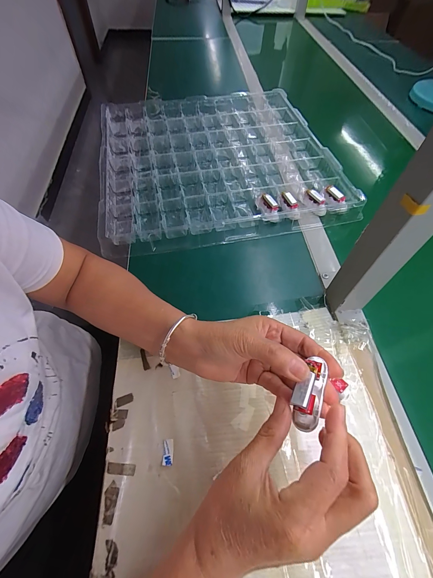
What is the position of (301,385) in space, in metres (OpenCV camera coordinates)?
(0.069, 0.078, 0.215)

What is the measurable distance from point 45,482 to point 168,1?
2.021m

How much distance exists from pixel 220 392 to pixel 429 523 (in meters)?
0.234

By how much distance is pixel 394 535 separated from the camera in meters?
0.250

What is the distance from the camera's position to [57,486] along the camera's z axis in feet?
1.158

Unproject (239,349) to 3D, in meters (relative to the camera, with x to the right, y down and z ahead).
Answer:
(0.021, 0.055, 0.237)

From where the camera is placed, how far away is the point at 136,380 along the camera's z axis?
12.82 inches

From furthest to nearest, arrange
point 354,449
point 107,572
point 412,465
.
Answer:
point 412,465 → point 107,572 → point 354,449

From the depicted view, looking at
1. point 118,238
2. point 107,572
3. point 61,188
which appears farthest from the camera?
point 61,188

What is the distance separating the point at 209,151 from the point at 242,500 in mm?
591

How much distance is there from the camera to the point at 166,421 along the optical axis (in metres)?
0.301

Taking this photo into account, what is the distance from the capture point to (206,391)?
1.048 feet

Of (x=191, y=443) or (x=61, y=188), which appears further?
(x=61, y=188)

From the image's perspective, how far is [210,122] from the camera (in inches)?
26.09

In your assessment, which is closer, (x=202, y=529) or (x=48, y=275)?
(x=202, y=529)

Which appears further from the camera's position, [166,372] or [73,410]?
[73,410]

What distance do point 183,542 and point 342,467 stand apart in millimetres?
131

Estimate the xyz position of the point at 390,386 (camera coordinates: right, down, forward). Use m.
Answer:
(0.210, 0.117, 0.320)

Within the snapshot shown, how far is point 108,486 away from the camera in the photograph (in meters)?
0.267

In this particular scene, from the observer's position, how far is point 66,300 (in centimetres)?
33.3

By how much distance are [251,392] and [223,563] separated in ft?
0.514

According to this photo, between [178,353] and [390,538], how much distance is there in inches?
10.40

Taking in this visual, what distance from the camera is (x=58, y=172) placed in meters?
1.739
